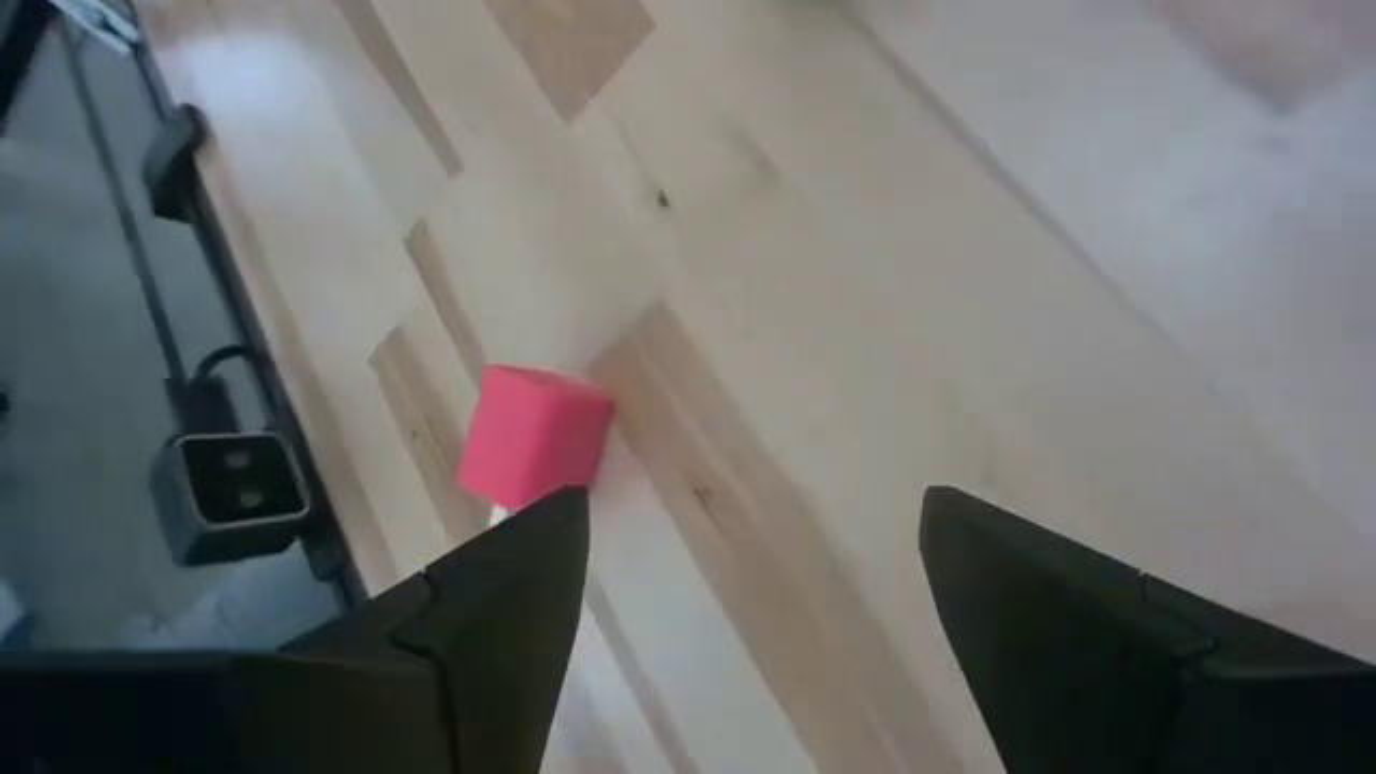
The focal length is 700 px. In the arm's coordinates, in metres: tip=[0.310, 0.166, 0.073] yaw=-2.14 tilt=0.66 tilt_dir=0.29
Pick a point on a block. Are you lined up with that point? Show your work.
Block: pixel (534, 431)
Where the gripper would land, going straight down: (896, 477)
Offset right in the picture ≈ -0.097 m
Offset up in the picture ≈ 0.012 m
Picture right, in the arm's axes = (cos(yaw), sin(yaw)) = (cos(-2.14), sin(-2.14)) = (-0.539, -0.842)
Picture up, in the arm's axes = (-sin(yaw), cos(yaw)) = (0.842, -0.539)
Move = offset right × picture right + offset up × picture up = -0.097 × (-0.539, -0.842) + 0.012 × (0.842, -0.539) = (0.062, 0.075) m
New position = tip + move = (0.310, 0.166) + (0.062, 0.075) = (0.372, 0.241) m
Length of the move = √(0.062² + 0.075²) = 0.097 m
Lined up (within 0.02 m)? 0.097 ≥ 0.02, so no
